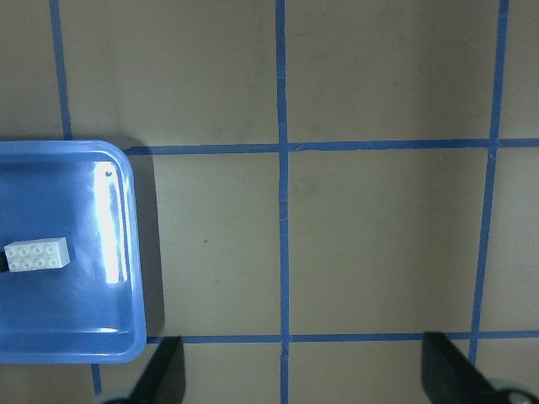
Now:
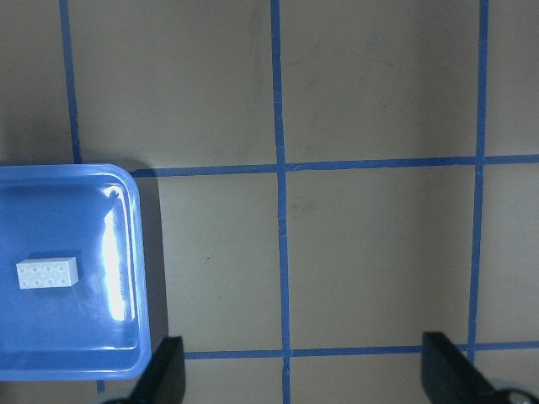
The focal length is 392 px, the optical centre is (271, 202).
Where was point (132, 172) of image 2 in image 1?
[126, 150]
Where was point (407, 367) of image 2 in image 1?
[407, 354]
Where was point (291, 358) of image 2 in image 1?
[290, 344]
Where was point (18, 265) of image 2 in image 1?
[6, 247]
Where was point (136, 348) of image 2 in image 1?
[131, 331]
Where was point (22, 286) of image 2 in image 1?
[11, 269]
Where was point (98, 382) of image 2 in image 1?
[92, 365]
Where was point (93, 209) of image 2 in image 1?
[86, 189]
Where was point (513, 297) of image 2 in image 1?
[520, 286]
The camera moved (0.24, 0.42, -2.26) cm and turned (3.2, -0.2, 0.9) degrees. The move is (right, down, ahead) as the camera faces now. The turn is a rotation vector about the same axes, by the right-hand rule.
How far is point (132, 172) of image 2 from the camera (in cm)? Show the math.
Match in image 1: (126, 150)
Lens distortion: small
Without the rotation = (126, 150) rotated by (-3.2, 0.2, -0.9) degrees = (128, 174)
Shift in x = 128 - 132 = -4 px, too small to triangulate
Estimated depth ≈ 47.5 cm
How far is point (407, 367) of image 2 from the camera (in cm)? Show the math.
Match in image 1: (407, 354)
Lens distortion: small
Without the rotation = (407, 354) rotated by (-3.2, 0.2, -0.9) degrees = (414, 378)
Shift in y = 378 - 367 = 11 px
Pixels from centre = 378 - 202 = 176 px
Depth = (focal length · move down - pixels from centre · move ahead) / shift = (392 · 0.42 - 176 · (-2.26)) / 11 = (164.64 - (-397.76)) / 11 = 562.4 / 11 = 51.1 cm
